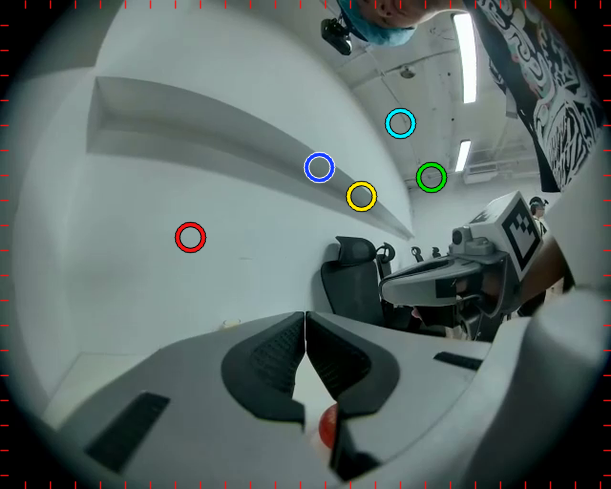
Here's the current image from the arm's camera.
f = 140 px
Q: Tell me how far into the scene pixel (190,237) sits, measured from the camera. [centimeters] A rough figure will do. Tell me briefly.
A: Roughly 37 cm.
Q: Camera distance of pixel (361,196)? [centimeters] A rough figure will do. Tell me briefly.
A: 106 cm from the camera.
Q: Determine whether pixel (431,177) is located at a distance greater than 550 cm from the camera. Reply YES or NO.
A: NO
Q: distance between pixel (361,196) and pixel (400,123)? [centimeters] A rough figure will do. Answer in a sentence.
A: My estimate is 208 cm.
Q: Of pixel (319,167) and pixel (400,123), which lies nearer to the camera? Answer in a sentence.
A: Pixel (319,167) sits closer.
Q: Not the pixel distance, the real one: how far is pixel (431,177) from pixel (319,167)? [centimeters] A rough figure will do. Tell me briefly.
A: Estimated: 422 cm.
